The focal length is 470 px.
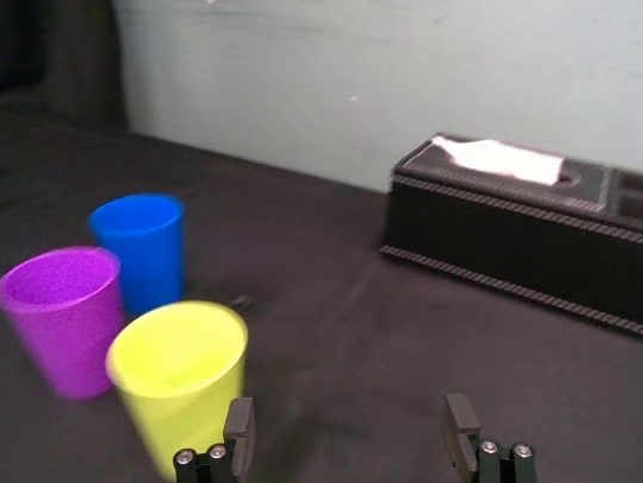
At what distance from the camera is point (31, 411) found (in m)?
0.287

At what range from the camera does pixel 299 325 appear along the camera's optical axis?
0.369 m

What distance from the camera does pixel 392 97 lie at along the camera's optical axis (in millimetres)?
813

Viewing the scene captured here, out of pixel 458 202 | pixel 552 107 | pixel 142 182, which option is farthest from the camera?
pixel 552 107

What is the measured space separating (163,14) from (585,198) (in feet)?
3.025

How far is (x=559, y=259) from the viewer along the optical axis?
1.222 ft

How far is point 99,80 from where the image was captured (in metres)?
0.917

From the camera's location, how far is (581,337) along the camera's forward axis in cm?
37.0

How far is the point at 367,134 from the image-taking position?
2.837 ft

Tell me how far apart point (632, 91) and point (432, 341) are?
20.43 inches

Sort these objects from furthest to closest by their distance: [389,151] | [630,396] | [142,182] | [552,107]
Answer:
[389,151] → [552,107] → [142,182] → [630,396]

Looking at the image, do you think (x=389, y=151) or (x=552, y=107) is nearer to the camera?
(x=552, y=107)

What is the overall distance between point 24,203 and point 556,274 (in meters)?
0.560

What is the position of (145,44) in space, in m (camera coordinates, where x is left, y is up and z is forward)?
(0.387, 0.432, 1.036)

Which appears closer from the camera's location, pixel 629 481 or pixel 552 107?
pixel 629 481

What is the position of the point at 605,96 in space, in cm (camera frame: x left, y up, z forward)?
(-39.6, 20.2, 65.7)

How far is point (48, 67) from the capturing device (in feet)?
3.063

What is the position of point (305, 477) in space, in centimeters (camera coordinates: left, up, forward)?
(0.9, -13.3, 25.6)

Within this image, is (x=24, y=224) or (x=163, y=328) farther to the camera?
(x=24, y=224)

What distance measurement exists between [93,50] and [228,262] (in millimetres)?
692

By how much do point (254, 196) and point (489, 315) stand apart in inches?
12.29

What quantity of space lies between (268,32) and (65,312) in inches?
29.84

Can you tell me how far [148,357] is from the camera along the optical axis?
9.98 inches
